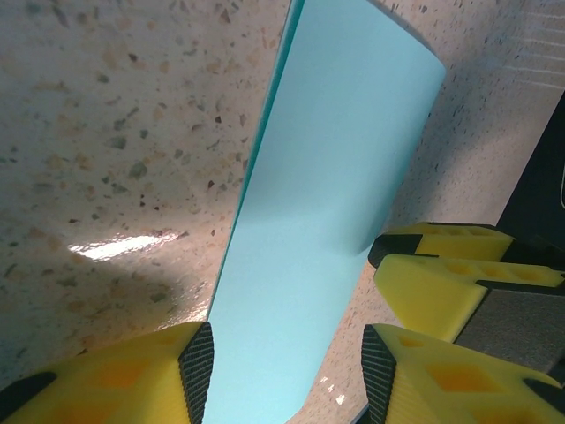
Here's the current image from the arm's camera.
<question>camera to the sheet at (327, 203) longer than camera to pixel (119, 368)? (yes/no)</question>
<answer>Yes.</answer>
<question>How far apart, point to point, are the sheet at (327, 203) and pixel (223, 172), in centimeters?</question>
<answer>About 5.2 cm.</answer>
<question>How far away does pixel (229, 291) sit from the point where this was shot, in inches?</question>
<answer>About 4.2 in.</answer>
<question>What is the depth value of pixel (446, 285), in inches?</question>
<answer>About 4.8 in.</answer>
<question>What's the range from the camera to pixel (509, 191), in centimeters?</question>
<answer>About 48.4 cm.</answer>
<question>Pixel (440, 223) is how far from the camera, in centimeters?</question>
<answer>About 18.0 cm.</answer>
